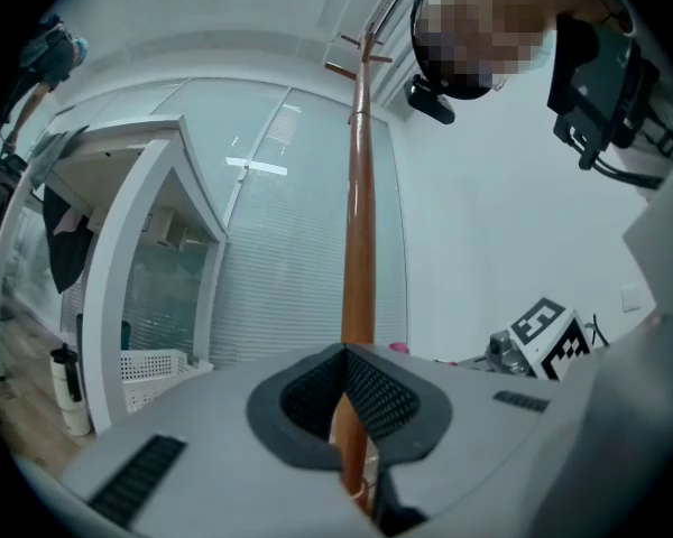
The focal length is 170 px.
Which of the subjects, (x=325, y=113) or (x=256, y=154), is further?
(x=325, y=113)

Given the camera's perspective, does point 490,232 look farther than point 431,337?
No

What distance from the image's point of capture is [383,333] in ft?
2.771

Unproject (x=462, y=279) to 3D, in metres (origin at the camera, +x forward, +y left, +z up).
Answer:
(0.757, -0.657, -0.060)

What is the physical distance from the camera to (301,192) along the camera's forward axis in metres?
0.838

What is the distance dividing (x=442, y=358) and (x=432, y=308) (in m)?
0.281

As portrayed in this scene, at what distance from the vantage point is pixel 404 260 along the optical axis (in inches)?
38.92

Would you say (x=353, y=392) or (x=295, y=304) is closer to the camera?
(x=353, y=392)

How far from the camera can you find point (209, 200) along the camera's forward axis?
0.364 meters

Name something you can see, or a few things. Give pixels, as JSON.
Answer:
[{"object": "pole", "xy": [358, 202]}, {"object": "marker cube", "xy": [552, 334]}, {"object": "window blinds", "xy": [285, 291]}, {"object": "basket", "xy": [150, 369]}]

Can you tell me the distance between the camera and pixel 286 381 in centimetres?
6.8

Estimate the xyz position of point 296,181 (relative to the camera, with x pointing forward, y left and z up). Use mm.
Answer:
(843, 219, 478)

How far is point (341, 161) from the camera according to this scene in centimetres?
97.4

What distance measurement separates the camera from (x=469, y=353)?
0.651m

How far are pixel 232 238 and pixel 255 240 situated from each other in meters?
0.102

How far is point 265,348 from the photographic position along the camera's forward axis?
64.7cm

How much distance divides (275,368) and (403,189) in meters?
1.330

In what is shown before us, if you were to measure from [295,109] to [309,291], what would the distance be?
133.0 cm
